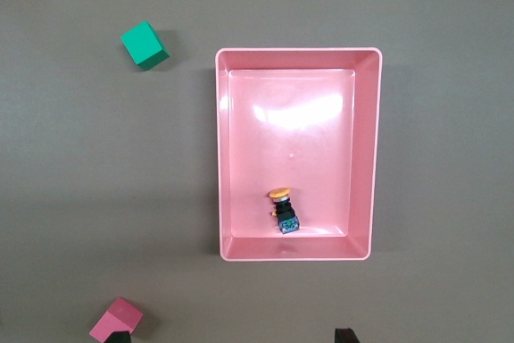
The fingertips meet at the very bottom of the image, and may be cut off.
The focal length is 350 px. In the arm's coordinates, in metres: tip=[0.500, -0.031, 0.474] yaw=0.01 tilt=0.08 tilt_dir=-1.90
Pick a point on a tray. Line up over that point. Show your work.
Tray: at (222, 154)
Where the gripper would land: (254, 192)
Offset right in the picture ≈ -0.048 m
Offset up in the picture ≈ 0.071 m
Picture right, in the arm's axes = (cos(yaw), sin(yaw)) = (cos(0.01), sin(0.01)) = (1.000, 0.010)
Picture up, in the arm's axes = (-sin(yaw), cos(yaw)) = (-0.010, 1.000)
Move = offset right * picture right + offset up * picture up = -0.048 * (1.000, 0.010) + 0.071 * (-0.010, 1.000) = (-0.049, 0.071) m
New position = tip + move = (0.500, -0.031) + (-0.049, 0.071) = (0.451, 0.040) m
Distance to move = sqrt((-0.049)^2 + 0.071^2) = 0.086 m
Lined up before the move (within 0.02 m)? 0.086 >= 0.02, so no
